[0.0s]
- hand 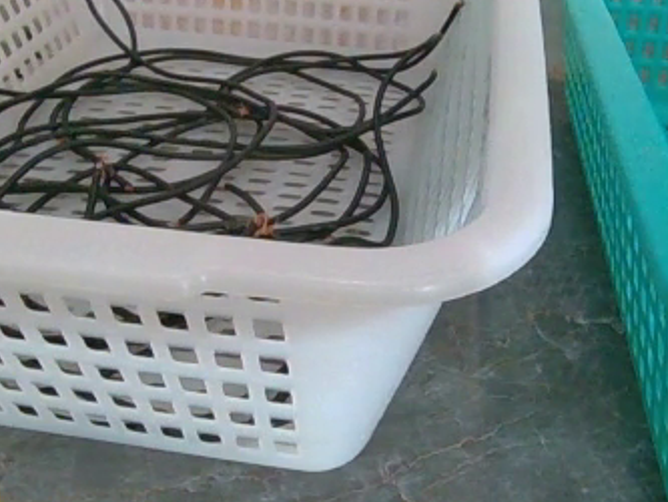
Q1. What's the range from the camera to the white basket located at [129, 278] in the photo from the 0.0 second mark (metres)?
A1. 0.139 m

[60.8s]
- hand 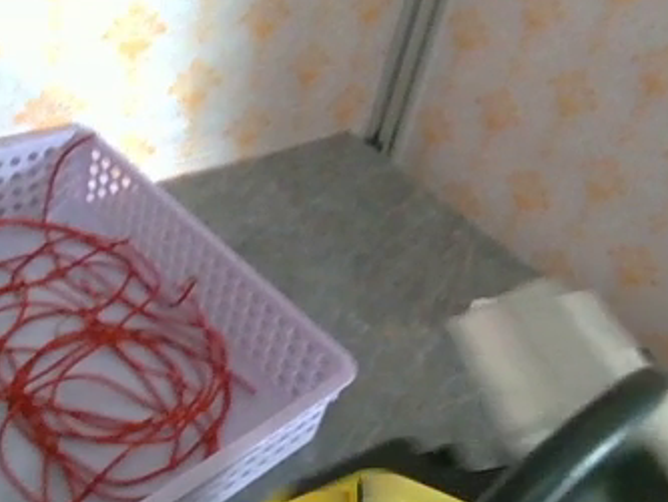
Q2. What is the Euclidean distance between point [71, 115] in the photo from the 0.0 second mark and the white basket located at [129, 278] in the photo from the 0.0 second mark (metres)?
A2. 0.272 m

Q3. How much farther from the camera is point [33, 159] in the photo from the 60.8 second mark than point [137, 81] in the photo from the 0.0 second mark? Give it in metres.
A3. 0.252 m

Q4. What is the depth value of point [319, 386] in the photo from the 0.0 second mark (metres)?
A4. 0.179 m

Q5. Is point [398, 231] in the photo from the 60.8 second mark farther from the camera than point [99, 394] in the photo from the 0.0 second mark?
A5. yes

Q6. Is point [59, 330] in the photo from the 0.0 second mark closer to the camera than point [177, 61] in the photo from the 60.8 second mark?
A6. yes

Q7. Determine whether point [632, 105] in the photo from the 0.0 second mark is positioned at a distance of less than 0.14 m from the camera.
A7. no

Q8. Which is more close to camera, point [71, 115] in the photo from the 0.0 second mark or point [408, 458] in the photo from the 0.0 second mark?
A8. point [408, 458] in the photo from the 0.0 second mark

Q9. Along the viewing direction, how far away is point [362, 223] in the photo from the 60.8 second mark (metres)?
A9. 0.802 m

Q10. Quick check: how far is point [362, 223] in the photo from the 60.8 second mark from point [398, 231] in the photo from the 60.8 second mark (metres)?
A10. 0.038 m

